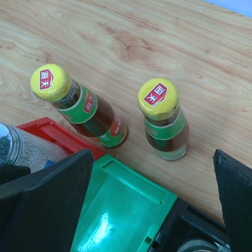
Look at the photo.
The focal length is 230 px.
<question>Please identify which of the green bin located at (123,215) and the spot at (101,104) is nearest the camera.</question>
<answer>The spot at (101,104), it seems.</answer>
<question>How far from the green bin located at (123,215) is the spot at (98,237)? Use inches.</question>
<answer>About 1.8 inches.</answer>
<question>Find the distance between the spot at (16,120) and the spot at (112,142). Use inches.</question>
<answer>Estimated: 8.0 inches.</answer>
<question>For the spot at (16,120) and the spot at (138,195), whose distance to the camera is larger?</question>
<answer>I think the spot at (16,120).</answer>
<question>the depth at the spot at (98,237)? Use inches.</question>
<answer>13.3 inches.</answer>
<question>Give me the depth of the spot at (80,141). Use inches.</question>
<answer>13.9 inches.</answer>
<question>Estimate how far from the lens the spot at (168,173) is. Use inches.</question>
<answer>It's roughly 13.3 inches from the lens.</answer>
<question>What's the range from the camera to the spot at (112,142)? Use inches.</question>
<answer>13.2 inches, roughly.</answer>
